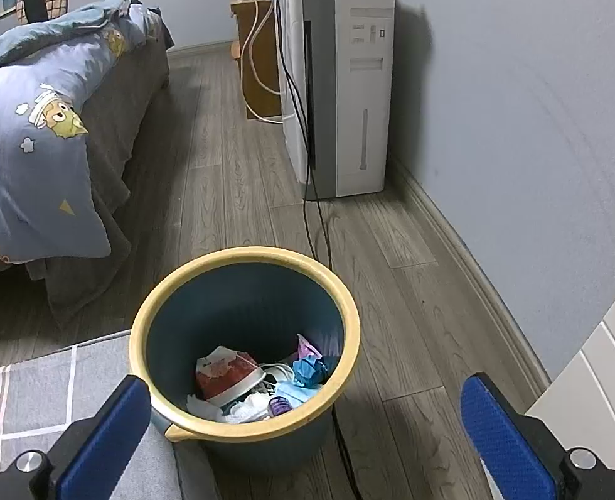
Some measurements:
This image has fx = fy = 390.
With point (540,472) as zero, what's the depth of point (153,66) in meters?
Around 1.511 m
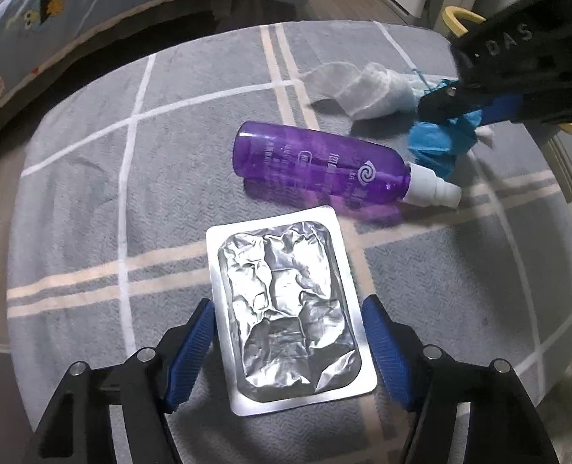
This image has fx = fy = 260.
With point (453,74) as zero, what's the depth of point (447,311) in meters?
Around -0.068 m
